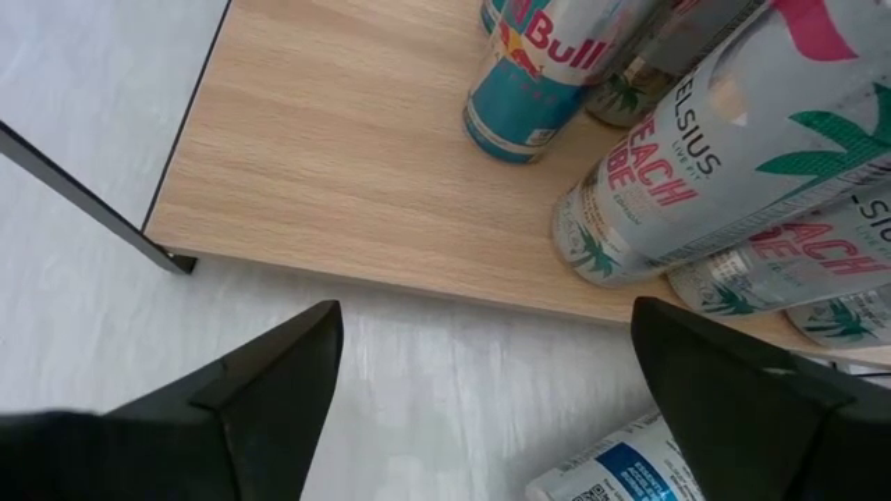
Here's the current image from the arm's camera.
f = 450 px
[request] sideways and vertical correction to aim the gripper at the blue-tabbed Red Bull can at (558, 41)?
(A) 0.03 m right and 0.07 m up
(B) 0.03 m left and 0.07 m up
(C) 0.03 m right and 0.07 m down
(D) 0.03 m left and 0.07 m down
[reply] A
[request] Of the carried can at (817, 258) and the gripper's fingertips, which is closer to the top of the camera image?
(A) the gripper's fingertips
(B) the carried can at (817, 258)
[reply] B
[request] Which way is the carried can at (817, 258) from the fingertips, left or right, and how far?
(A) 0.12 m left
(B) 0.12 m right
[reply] B
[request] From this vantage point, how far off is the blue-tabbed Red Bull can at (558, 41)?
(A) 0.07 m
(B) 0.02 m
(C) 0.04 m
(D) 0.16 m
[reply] D
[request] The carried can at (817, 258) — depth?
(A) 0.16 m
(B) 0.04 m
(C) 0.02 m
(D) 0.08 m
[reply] A
